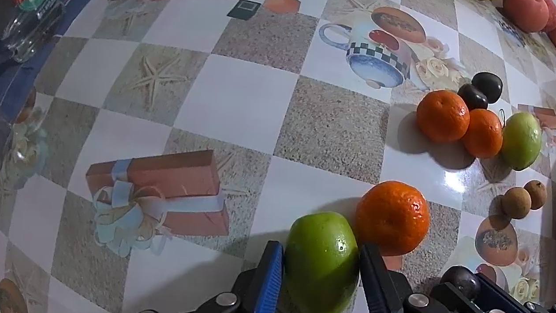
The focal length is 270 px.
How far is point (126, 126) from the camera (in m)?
0.141
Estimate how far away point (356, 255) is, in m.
0.119
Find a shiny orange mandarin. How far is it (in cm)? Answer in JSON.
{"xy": [392, 216], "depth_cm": 12.5}
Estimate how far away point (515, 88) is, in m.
0.221
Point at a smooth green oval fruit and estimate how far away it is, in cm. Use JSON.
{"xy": [322, 265], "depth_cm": 11.0}
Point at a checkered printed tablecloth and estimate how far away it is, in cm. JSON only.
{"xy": [235, 96], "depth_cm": 16.0}
